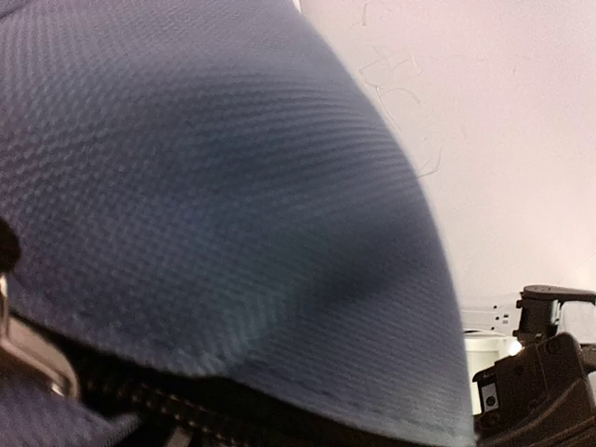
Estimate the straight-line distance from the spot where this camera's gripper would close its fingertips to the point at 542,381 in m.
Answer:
0.118

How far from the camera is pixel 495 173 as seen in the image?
53.5 cm

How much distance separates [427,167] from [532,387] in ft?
1.771

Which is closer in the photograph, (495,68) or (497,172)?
(495,68)

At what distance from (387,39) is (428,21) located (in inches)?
3.35

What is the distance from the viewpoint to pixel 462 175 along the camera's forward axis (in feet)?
1.855

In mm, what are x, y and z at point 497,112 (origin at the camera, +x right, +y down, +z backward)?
(388, -197, -483)

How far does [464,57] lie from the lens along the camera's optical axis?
0.462m

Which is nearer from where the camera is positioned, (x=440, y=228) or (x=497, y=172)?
(x=497, y=172)

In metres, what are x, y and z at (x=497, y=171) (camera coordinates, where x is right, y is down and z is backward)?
(0.411, -0.091, -0.532)

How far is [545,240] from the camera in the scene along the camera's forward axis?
54.7 cm

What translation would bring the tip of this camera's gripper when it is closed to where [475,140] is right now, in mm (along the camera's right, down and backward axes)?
(354, -200, -431)

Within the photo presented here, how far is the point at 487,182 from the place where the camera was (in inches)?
21.68

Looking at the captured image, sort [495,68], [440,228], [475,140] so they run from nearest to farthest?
[495,68] < [475,140] < [440,228]

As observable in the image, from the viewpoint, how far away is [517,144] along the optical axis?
1.619 feet

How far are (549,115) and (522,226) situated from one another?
0.797 ft

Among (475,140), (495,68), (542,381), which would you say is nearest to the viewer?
(542,381)

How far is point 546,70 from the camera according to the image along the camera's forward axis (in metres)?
0.406

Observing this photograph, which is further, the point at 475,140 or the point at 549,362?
the point at 475,140

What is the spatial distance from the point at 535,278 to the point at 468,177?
32.4 cm

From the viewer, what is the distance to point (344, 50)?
20.86 inches

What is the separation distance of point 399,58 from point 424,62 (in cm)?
4.6

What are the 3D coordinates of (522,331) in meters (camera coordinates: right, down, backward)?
(0.349, 0.171, -0.366)

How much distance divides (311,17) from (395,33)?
0.519 feet

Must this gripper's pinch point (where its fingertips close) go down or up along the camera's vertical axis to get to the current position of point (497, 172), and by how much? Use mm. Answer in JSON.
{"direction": "up", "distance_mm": 141}

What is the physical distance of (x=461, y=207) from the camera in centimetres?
59.5
